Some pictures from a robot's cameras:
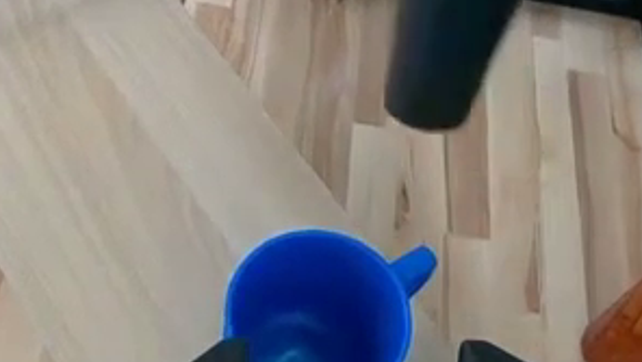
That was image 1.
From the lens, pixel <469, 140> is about 68.0 cm away.
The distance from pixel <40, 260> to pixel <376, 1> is 47.6 cm.
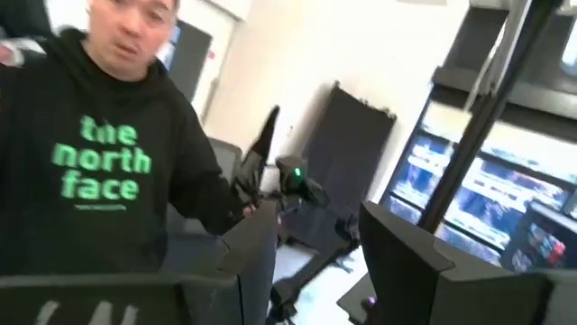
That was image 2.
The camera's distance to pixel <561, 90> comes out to 313.6 cm.
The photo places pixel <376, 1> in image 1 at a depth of 75.2 cm.
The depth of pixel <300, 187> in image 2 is 72.8 cm.
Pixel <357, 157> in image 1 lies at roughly 64.7 cm from the camera.
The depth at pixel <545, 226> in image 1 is 64.6 cm.
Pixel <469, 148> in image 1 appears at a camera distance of 67.6 cm.
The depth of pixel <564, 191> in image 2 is 312.2 cm.
